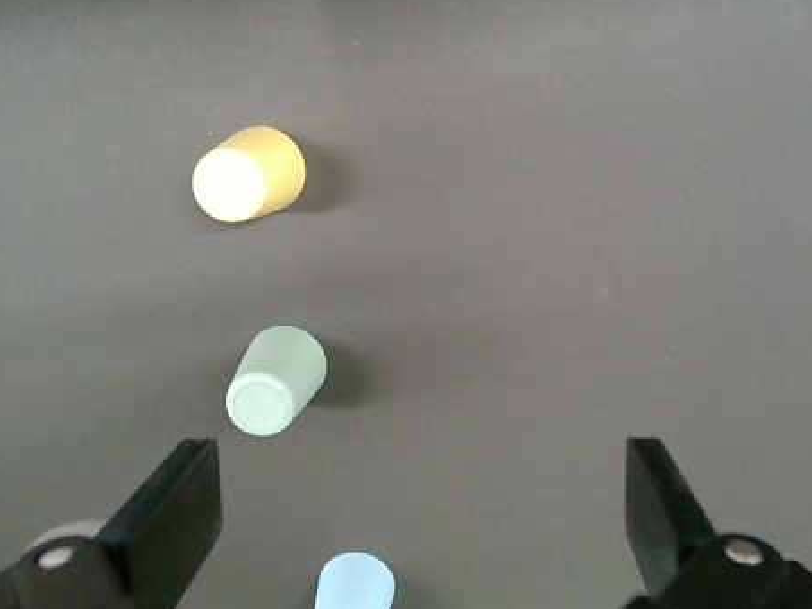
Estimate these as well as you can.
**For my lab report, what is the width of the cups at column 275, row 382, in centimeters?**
6.6 cm

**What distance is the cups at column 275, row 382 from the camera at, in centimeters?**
55.0 cm

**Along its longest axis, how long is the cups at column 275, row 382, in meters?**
0.102 m

